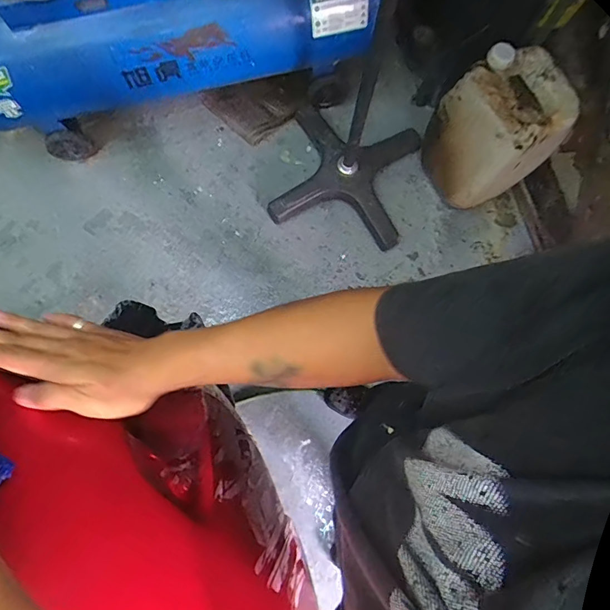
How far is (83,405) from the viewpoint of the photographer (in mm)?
370

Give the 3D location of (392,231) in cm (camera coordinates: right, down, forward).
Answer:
(32.0, -26.9, 152.9)

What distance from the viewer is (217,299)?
4.816 ft

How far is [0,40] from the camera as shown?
118.5 centimetres

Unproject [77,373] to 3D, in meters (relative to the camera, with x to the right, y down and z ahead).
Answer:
(-0.202, 0.060, 0.371)

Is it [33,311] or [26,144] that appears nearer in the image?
[33,311]

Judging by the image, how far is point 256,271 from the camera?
58.16 inches

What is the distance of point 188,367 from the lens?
400 mm

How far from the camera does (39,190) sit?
5.006 ft

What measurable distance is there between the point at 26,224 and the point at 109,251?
1.060ft

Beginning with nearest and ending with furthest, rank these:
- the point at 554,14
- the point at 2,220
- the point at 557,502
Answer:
the point at 557,502 → the point at 554,14 → the point at 2,220

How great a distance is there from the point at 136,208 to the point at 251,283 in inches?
20.44

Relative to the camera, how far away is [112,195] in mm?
1545

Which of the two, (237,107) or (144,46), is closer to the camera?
(144,46)

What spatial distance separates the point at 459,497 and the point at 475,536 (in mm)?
25

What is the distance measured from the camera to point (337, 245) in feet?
4.978

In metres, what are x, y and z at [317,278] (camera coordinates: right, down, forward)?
(0.045, -0.096, 1.492)

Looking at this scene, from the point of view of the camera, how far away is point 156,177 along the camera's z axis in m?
1.581

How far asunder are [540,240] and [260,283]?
1.037 meters

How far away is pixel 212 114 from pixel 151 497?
150.0 centimetres

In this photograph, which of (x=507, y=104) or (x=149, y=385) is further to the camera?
(x=507, y=104)

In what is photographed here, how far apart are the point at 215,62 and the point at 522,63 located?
922 mm

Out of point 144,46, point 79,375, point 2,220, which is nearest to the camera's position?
point 79,375
